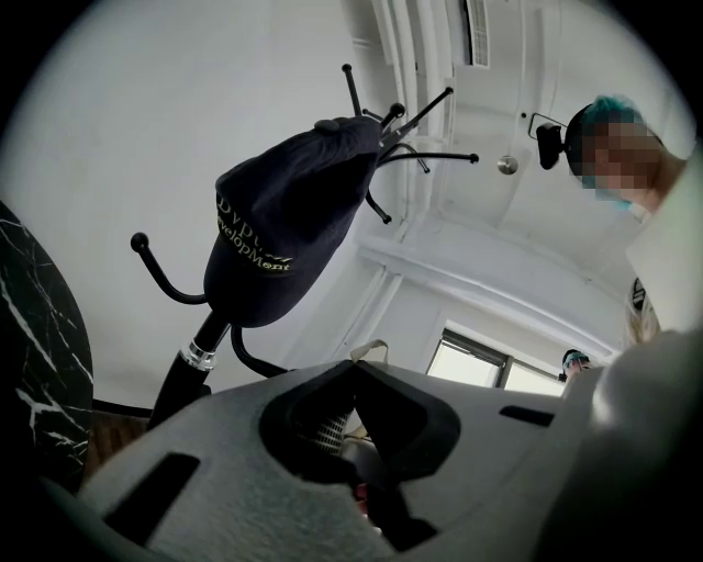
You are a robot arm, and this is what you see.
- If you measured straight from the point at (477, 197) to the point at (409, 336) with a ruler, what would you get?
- 1.87 metres
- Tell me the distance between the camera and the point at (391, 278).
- 1.70 metres
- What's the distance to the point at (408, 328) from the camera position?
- 1.49 metres
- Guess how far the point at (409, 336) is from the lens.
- 1.46 metres
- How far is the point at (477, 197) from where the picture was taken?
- 1.64 metres
